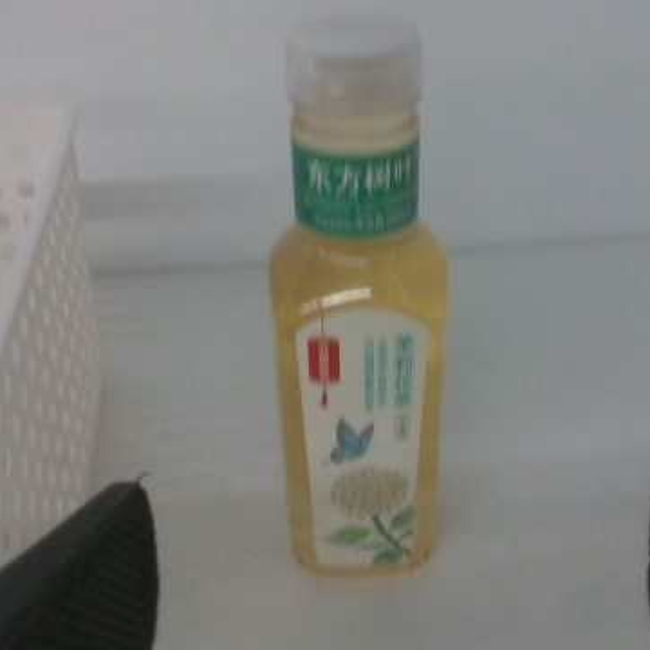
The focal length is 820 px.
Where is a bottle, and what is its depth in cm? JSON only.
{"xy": [356, 259], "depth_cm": 24.9}
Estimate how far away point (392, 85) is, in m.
0.225
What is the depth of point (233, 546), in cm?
34.6
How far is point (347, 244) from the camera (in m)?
0.248
